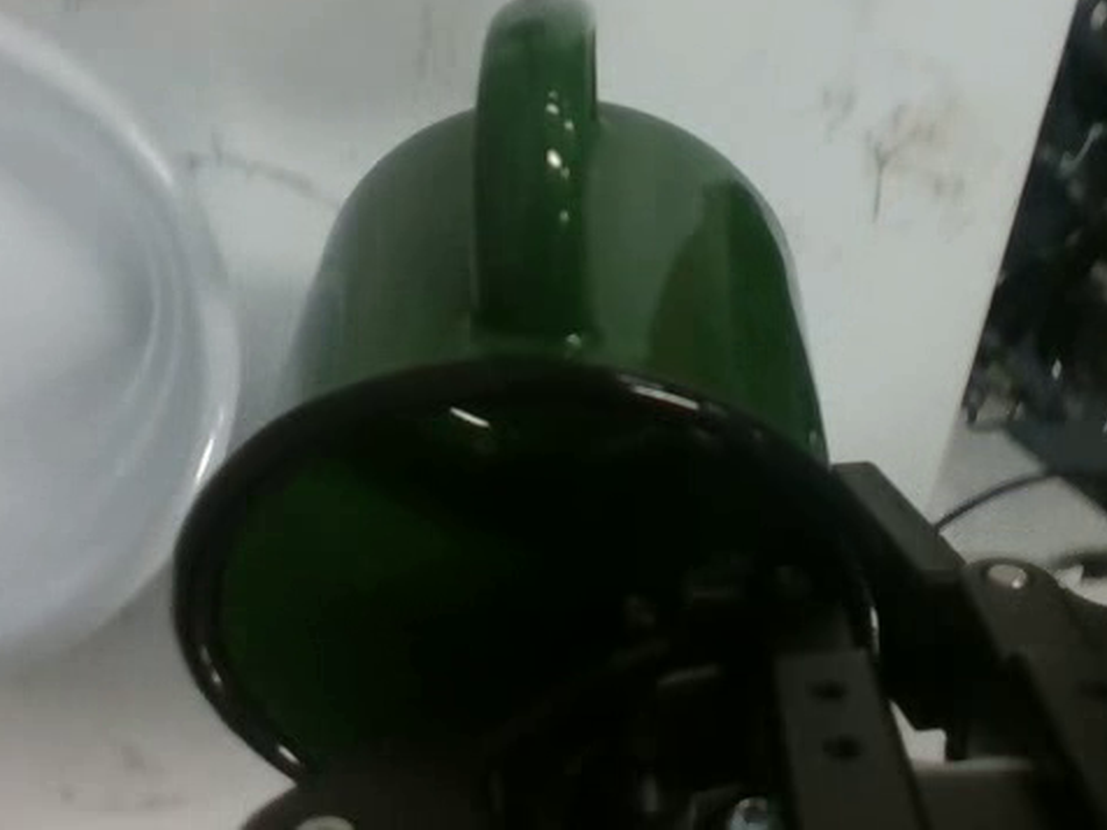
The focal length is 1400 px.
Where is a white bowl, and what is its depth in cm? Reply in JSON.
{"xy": [15, 389], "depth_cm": 35.4}
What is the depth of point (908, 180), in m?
0.37
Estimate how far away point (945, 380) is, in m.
0.38
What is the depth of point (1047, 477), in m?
0.88
